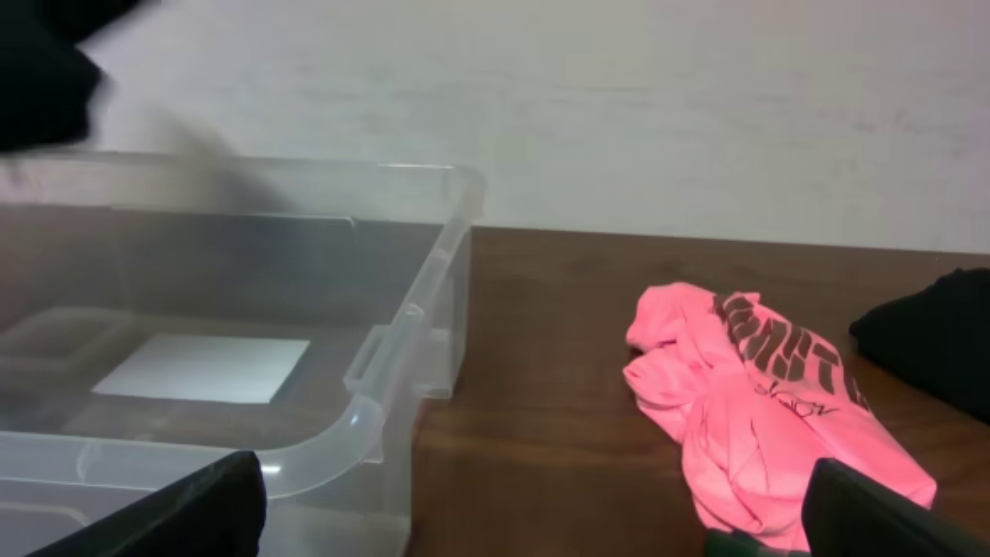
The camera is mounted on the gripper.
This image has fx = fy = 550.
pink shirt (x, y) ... (758, 404)
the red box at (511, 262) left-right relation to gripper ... not visible
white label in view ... yes
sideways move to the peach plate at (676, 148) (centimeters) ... no peach plate in view
